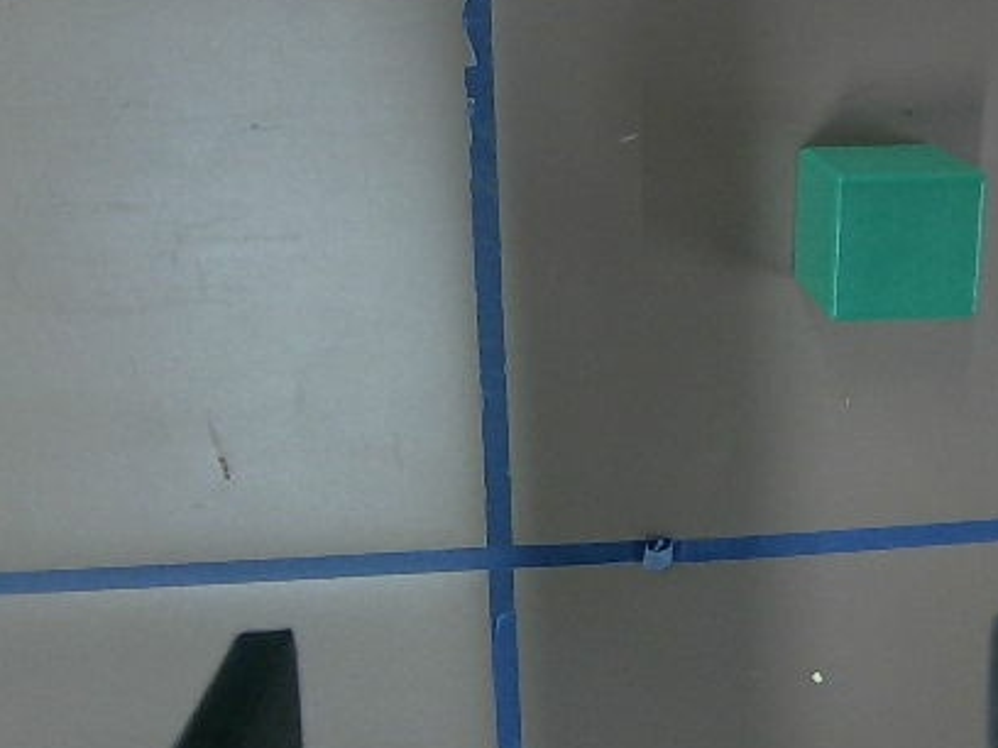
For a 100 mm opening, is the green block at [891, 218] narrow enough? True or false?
True.
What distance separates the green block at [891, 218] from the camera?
Around 371 mm.
